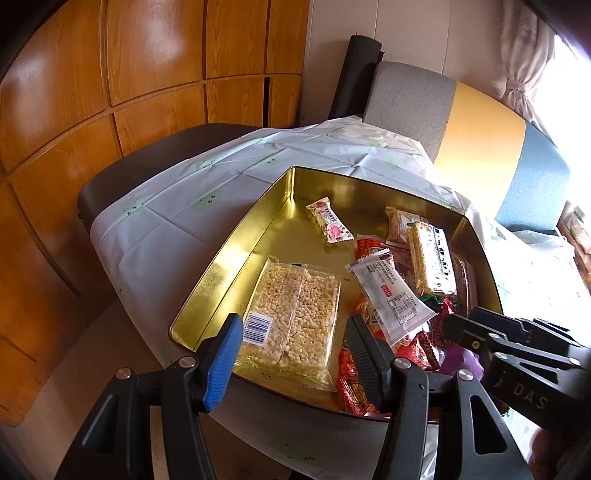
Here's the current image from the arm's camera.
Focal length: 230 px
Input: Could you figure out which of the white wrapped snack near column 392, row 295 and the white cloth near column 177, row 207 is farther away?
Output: white cloth
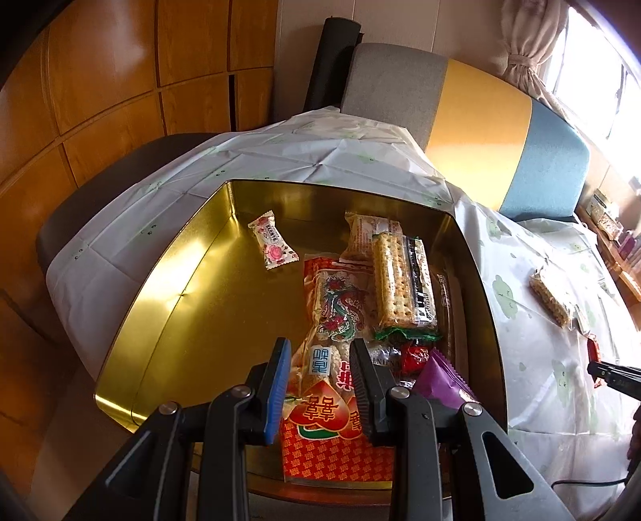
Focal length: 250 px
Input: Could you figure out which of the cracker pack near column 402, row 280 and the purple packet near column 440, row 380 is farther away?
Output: cracker pack
